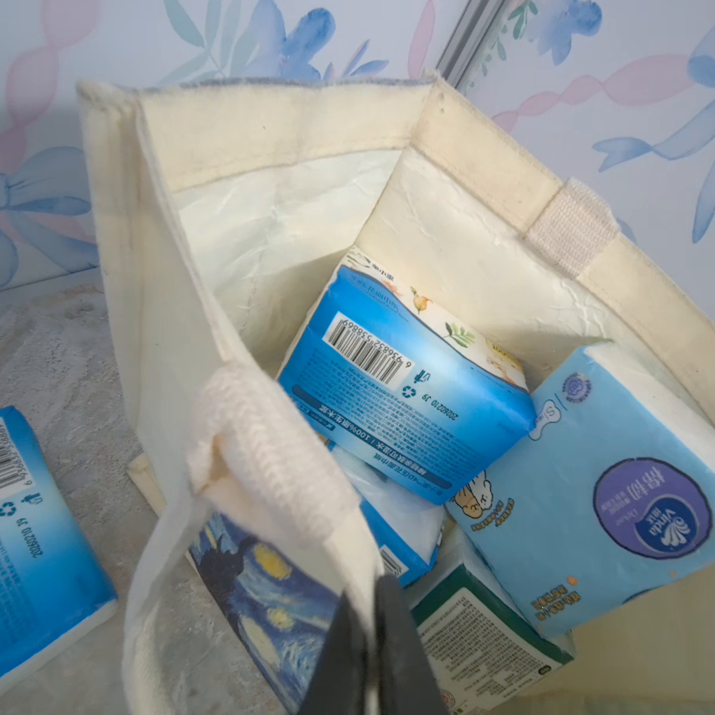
Suppose a robot must pull the light blue pack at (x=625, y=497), not push it, so it lines up with the image centre. Which side of the light blue pack should the gripper hold, right or left?
A: left B: right
A: left

Of the left or right border of the picture, which does the light blue pack sit nearer to?
A: right B: left
A: right

